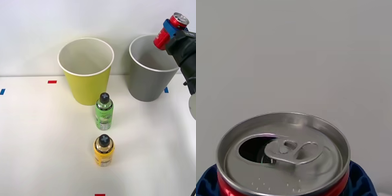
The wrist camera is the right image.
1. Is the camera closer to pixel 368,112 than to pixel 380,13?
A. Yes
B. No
B
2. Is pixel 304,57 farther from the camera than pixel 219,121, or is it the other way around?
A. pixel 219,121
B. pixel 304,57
A
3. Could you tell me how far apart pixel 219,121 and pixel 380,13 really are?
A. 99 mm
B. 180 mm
B
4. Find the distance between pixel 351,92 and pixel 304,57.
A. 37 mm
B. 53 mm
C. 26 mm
B
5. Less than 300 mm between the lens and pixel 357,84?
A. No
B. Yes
B
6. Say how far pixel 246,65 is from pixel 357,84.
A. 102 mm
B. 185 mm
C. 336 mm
A
